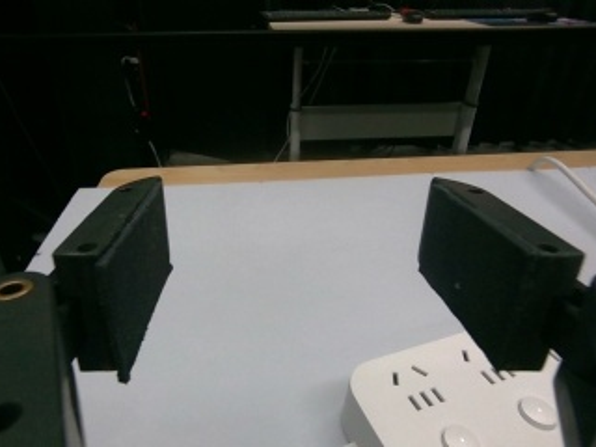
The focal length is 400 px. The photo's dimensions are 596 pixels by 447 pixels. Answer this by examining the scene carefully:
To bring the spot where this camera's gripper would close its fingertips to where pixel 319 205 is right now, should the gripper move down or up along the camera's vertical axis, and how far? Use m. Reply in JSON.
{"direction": "up", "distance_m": 0.024}

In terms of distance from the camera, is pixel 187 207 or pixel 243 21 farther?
pixel 243 21

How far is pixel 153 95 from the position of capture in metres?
1.881

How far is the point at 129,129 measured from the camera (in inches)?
60.48

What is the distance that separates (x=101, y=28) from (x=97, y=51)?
0.958 feet

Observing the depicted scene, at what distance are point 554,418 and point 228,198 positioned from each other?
32.0 cm

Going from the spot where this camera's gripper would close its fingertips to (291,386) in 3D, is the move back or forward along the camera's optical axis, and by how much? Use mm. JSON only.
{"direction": "forward", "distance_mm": 114}

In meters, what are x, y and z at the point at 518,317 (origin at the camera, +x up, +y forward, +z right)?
(-0.018, 0.082, 0.043)

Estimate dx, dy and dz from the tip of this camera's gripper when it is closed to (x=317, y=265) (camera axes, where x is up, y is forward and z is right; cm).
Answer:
(-2.7, 21.3, 1.4)

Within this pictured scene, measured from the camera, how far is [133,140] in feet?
5.150

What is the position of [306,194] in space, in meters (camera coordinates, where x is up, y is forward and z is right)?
(0.031, 0.434, 0.008)

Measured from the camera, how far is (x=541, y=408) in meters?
0.186

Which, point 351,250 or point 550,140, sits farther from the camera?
point 550,140

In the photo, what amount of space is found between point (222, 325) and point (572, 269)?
0.219 m

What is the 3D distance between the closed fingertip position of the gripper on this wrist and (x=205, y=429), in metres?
0.140

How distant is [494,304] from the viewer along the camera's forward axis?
87mm

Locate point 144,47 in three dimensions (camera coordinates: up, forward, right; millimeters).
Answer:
(453, 1003, -396)

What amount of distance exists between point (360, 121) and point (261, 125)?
46.6 cm

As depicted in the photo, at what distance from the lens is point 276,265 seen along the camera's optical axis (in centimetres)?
32.3

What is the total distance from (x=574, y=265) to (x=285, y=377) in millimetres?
183

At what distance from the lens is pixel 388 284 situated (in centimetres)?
31.0

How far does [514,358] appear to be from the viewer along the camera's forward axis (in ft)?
0.278

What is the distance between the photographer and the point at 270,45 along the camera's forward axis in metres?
1.093

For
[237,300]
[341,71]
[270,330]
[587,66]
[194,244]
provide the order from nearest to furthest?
1. [270,330]
2. [237,300]
3. [194,244]
4. [341,71]
5. [587,66]

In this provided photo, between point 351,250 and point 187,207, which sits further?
point 187,207

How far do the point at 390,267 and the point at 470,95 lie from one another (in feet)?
5.351

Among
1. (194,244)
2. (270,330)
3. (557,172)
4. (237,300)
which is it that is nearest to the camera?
(270,330)
